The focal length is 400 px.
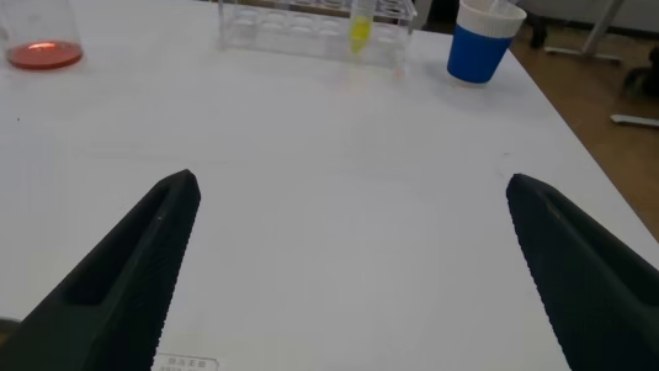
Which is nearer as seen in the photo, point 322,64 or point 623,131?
point 322,64

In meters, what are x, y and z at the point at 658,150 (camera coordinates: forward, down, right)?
(1.953, -0.166, 1.595)

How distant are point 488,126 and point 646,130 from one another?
7.294 ft

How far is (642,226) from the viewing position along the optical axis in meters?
0.354

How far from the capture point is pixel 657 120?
211.5cm

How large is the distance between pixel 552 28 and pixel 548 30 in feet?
0.210

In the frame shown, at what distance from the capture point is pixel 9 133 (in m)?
0.342

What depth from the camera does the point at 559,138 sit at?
0.451 metres

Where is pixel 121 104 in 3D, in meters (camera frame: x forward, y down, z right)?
(0.396, -0.081, -0.207)

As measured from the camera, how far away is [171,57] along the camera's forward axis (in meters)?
0.484

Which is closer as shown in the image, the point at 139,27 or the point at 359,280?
the point at 359,280

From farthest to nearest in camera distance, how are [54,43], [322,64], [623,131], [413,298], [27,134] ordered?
[623,131] → [322,64] → [54,43] → [27,134] → [413,298]

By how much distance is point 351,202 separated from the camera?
33.2cm

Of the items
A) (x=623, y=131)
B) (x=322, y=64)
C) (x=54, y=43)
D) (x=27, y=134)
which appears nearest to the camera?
(x=27, y=134)

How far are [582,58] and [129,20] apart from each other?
10.131 feet

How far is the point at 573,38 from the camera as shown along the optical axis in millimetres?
3149

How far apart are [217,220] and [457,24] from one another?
38.0cm

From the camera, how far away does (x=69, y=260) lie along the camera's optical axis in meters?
0.255

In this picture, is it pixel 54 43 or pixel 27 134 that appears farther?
pixel 54 43

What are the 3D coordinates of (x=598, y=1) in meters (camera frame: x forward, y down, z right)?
(3.216, -1.443, 2.114)

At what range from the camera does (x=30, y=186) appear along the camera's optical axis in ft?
0.980

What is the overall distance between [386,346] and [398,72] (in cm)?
38.2

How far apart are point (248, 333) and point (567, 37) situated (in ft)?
12.123
